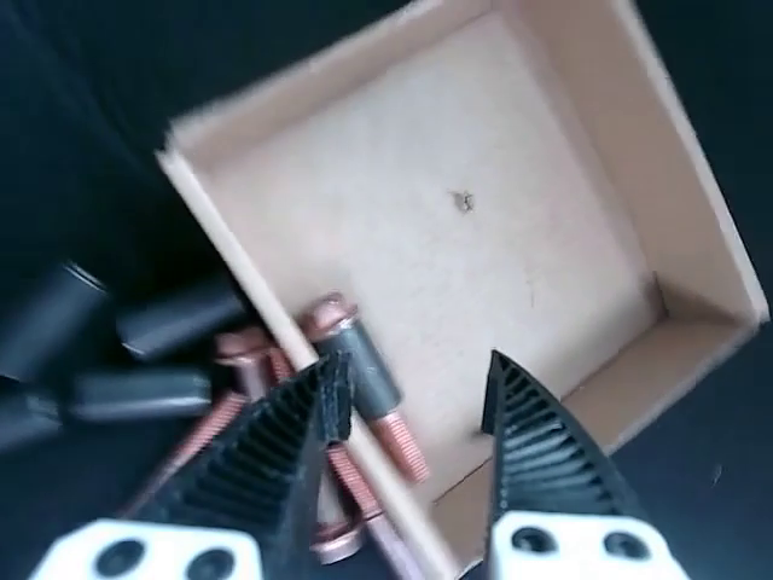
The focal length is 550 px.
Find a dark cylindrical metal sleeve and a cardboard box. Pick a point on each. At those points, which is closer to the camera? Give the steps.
Dark cylindrical metal sleeve: at (143, 393), depth ≈ 17.9 cm
Cardboard box: at (594, 262), depth ≈ 24.3 cm
Comparison: 17.9 < 24.3
Closer: dark cylindrical metal sleeve
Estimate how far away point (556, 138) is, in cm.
23.6
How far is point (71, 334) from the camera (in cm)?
18.2
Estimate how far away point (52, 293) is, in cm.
18.0
